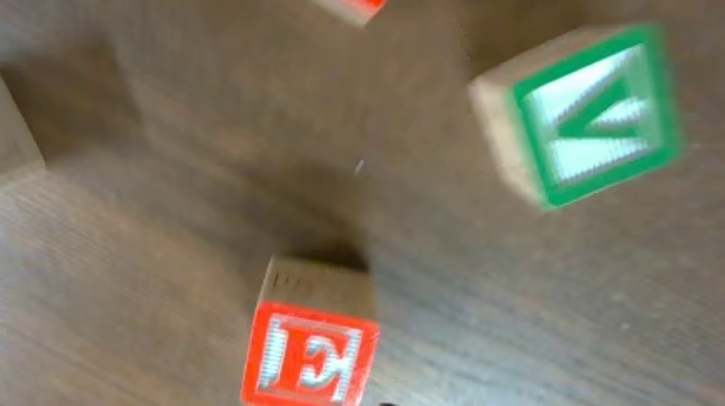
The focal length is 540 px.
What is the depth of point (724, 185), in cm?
14.8
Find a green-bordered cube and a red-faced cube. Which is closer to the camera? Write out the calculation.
Green-bordered cube: pixel (577, 102), depth ≈ 11.2 cm
Red-faced cube: pixel (314, 341), depth ≈ 13.3 cm
Depths: 11.2 < 13.3
Closer: green-bordered cube
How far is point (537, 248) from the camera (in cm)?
15.6
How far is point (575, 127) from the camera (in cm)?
11.4
